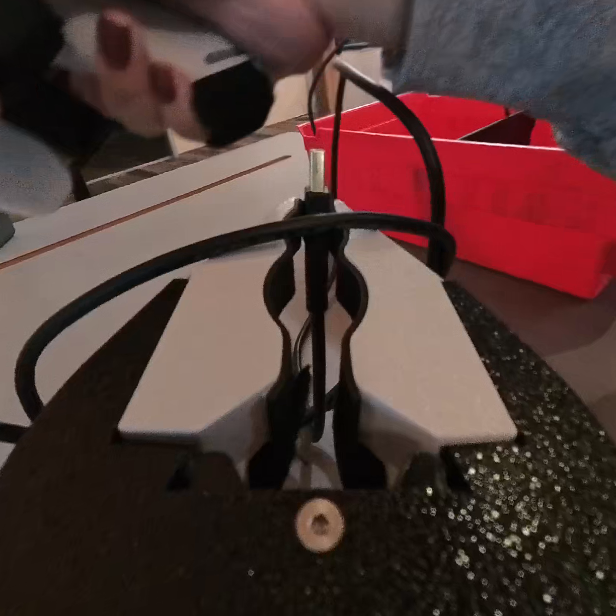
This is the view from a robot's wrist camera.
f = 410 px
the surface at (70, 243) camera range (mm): 485
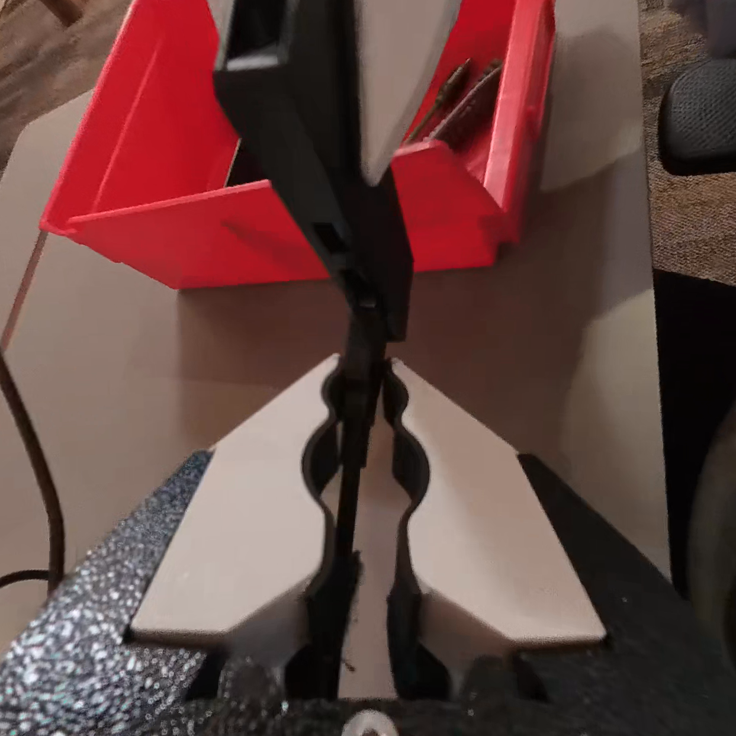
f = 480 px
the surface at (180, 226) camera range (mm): 285
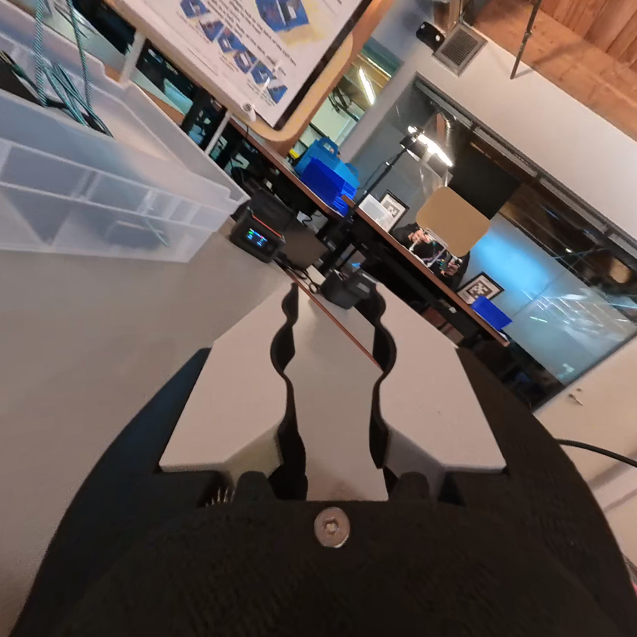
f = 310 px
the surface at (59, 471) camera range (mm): 147
